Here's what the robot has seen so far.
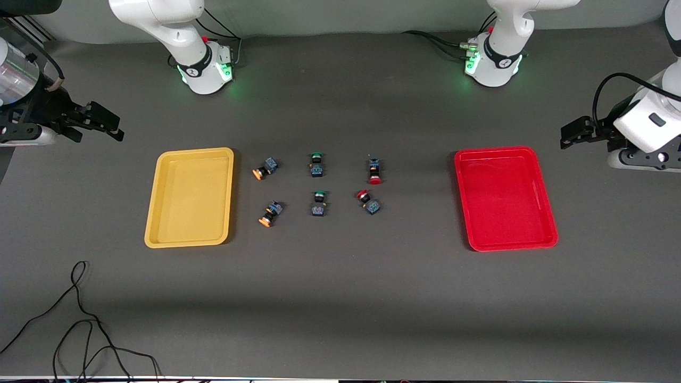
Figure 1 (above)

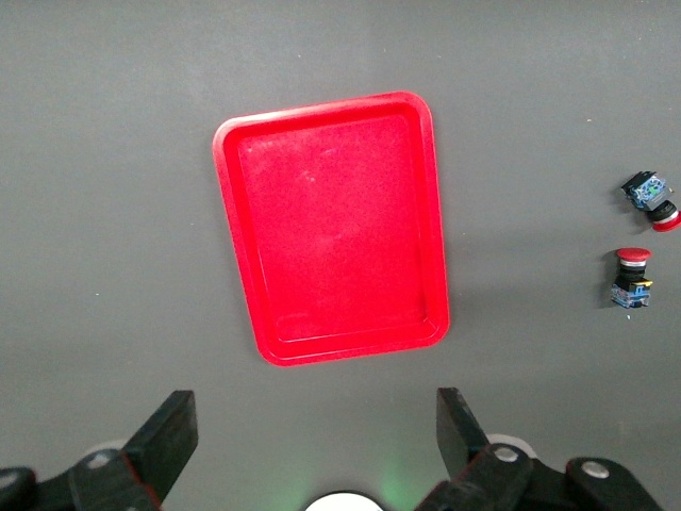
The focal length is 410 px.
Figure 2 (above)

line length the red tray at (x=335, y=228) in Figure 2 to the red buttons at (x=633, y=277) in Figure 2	0.405 m
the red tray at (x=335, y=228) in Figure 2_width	0.267 m
